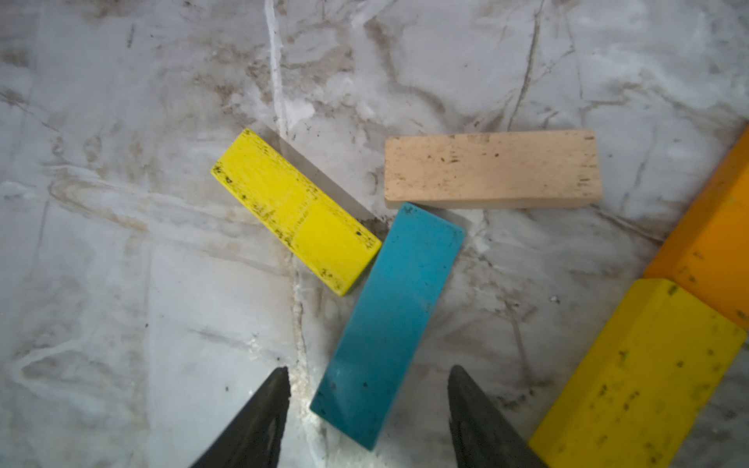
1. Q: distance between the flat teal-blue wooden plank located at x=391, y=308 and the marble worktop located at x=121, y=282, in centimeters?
14.7 centimeters
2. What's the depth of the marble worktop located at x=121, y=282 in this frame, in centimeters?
14.2 centimeters
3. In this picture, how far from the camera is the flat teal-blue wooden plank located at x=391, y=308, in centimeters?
10.9 centimeters
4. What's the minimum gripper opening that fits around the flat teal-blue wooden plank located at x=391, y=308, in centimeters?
2.9 centimeters
